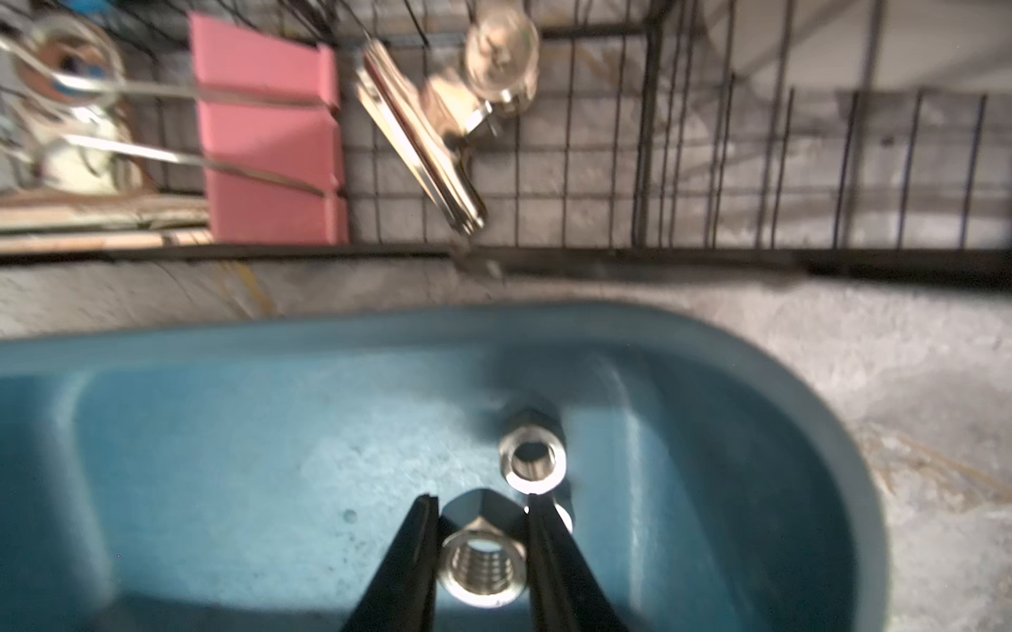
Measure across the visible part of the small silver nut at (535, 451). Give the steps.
Actual size ≈ 2.2 cm
Edges: (499, 455), (565, 449)
Apparent size = √((565 − 499)² + (455 − 449)²) = 66 px
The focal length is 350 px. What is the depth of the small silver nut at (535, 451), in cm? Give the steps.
Distance = focal length × actual size ÷ apparent size = 350 × 2.2 ÷ 66 = 11.7 cm
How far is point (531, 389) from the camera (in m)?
0.119
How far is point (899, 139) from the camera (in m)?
0.104
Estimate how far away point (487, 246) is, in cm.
11.5
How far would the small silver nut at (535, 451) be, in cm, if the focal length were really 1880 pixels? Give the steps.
Distance = focal length × actual size ÷ apparent size = 1880 × 2.2 ÷ 66 = 62.7 cm
